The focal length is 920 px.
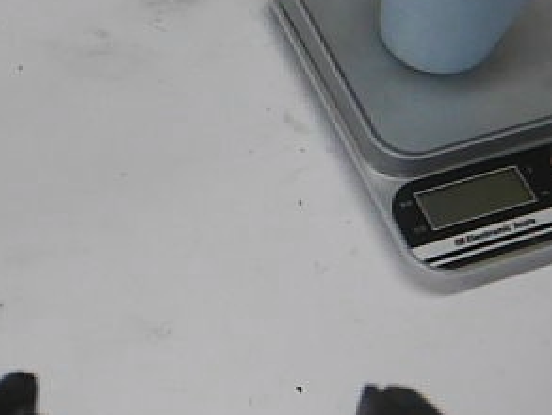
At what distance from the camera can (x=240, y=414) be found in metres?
0.39

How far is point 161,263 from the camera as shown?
0.42 metres

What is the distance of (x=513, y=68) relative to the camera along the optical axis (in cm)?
46.0

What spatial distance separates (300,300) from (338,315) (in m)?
0.02

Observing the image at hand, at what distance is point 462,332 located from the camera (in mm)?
419

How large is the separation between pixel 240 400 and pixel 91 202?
121 mm

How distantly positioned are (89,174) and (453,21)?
0.18 metres

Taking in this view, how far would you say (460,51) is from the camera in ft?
1.43

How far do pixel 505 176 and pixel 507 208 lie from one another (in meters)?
0.02

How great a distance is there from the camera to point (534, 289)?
0.44 m

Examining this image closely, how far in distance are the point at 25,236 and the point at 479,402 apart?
216mm

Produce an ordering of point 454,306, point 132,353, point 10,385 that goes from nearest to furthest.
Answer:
point 10,385 < point 132,353 < point 454,306

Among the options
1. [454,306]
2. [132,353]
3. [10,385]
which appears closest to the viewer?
[10,385]

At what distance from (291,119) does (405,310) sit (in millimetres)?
118

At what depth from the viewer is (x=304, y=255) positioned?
0.43m

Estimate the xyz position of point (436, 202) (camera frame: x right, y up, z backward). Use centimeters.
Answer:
(7.3, 0.2, -43.0)

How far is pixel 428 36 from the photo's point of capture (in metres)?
0.43

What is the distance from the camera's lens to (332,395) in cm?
39.6

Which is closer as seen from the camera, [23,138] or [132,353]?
[132,353]

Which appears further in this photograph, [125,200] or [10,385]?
[125,200]

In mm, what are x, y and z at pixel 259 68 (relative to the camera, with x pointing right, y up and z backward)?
(-9, 74, -494)

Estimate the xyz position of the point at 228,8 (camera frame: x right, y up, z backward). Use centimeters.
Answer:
(-2.6, 11.0, -51.7)

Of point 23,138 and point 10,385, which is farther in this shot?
point 23,138
